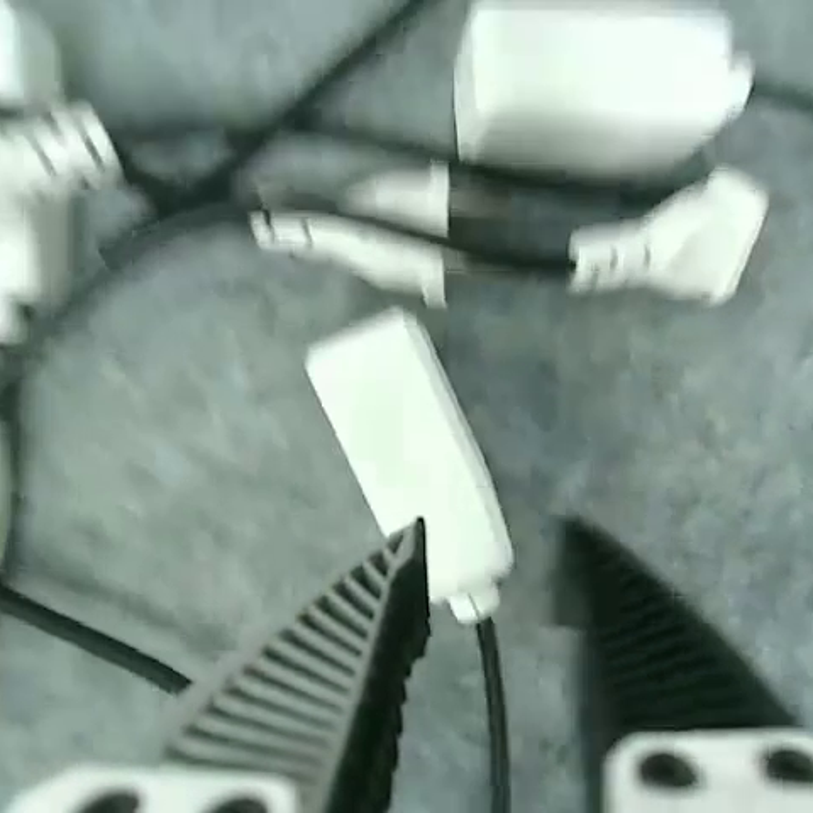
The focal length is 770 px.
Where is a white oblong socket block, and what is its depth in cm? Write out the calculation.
Position in the image: (412, 446)
Endpoints: (364, 497), (477, 443)
Size in the image = √((477 - 364)² + (497 - 443)²) = 125 px
True size ≈ 2.2 cm
Distance from the camera = focal length · true size / size in the image = 770 · 2.2 / 125 = 13.6 cm
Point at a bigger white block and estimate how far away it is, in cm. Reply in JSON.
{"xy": [590, 87], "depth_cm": 13.0}
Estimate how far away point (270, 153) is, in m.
0.145
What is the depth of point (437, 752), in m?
0.154
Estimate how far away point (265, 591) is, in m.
0.146
